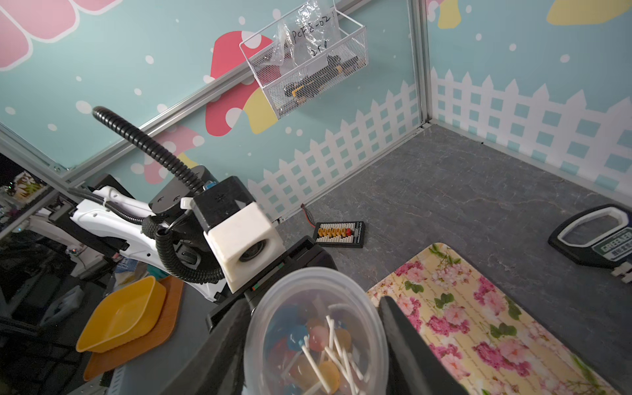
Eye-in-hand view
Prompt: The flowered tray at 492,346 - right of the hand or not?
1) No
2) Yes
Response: 2) Yes

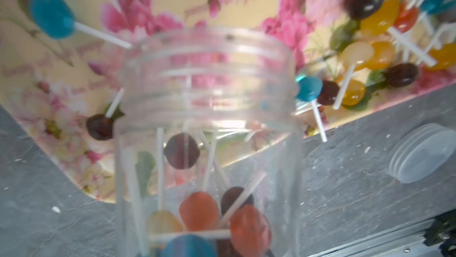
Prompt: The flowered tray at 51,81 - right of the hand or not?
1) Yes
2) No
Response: 2) No

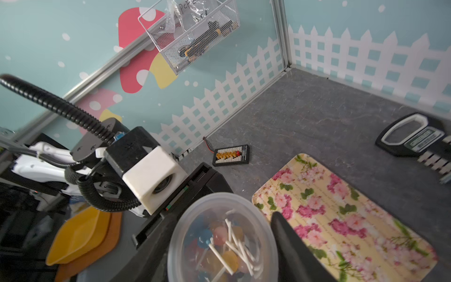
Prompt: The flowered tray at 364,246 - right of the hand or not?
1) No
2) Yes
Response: 2) Yes

